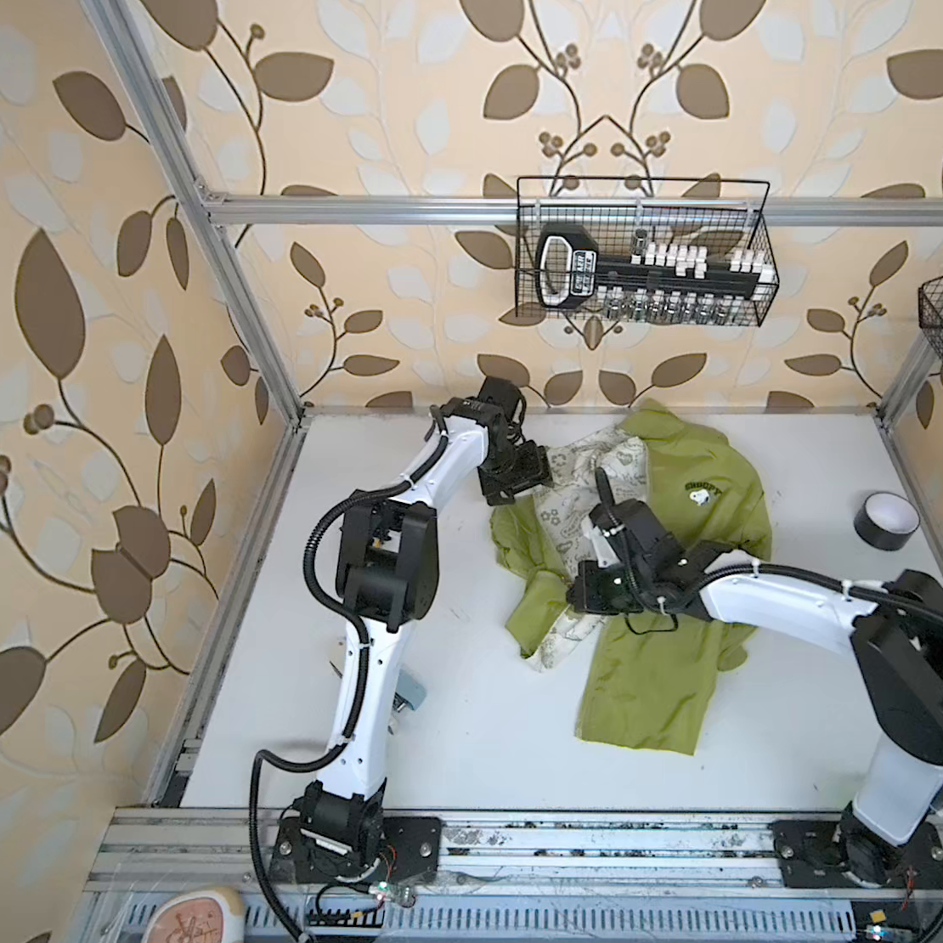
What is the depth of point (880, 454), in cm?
117.8
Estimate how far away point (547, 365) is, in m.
1.185
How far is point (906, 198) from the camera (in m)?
0.936
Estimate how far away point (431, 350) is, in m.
1.148
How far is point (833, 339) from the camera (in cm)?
113.5
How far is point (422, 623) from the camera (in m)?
0.675
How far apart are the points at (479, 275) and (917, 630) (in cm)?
80.1
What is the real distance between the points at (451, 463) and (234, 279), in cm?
58.8
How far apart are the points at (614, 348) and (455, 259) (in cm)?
32.6
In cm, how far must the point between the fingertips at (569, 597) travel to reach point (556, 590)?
2.2
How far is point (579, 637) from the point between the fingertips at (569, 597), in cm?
7.0
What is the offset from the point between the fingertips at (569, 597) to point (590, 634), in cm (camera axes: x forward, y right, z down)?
3.5, 3.1, 6.1
